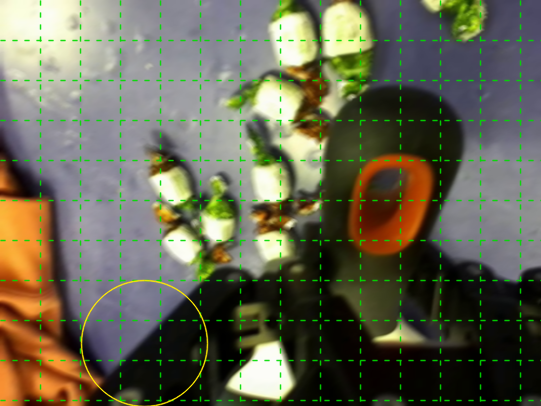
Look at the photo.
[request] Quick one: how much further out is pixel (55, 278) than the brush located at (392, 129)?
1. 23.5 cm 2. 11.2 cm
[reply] 1
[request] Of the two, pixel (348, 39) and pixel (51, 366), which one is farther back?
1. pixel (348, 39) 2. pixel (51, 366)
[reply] 2
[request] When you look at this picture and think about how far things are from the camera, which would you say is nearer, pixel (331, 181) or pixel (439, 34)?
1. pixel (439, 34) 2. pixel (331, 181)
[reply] 2
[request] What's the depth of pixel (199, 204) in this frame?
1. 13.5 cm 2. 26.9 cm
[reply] 2
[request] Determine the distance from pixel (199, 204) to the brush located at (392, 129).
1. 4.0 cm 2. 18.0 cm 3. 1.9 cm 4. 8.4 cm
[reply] 2
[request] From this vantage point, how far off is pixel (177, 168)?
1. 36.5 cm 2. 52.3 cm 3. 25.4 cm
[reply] 3
